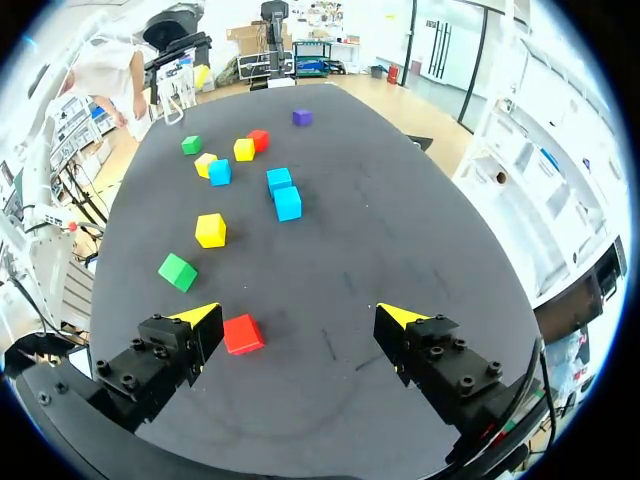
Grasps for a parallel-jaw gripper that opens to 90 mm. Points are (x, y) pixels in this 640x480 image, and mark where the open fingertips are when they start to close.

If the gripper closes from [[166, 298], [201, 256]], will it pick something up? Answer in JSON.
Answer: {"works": true}

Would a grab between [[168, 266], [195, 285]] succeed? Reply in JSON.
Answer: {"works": true}

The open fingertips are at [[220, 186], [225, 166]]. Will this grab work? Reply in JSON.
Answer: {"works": true}

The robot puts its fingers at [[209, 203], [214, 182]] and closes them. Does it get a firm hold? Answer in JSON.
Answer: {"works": false, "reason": "finger_hits_object"}

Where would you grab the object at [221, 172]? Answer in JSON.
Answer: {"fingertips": [[211, 188], [232, 166]]}

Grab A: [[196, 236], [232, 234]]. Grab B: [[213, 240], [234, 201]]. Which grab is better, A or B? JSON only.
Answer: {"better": "A", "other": "finger_hits_object"}

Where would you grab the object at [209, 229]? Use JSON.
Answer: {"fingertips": [[194, 242], [233, 229]]}

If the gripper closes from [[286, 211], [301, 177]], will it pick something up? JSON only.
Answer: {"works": false, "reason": "finger_hits_object"}

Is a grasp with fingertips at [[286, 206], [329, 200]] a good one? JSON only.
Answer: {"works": false, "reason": "finger_hits_object"}

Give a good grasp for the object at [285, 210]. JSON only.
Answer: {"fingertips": [[268, 212], [306, 205]]}

